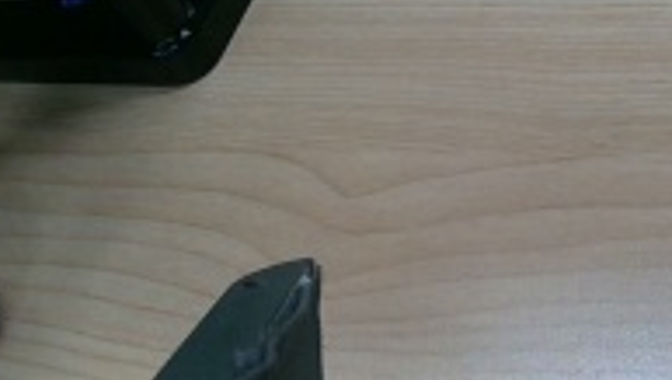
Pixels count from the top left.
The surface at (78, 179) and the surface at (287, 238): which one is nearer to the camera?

surface at (287, 238)

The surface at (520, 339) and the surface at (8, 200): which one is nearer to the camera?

surface at (520, 339)

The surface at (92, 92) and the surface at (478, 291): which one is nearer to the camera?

surface at (478, 291)

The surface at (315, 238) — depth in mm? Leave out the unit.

199

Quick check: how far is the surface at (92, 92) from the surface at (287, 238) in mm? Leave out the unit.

108

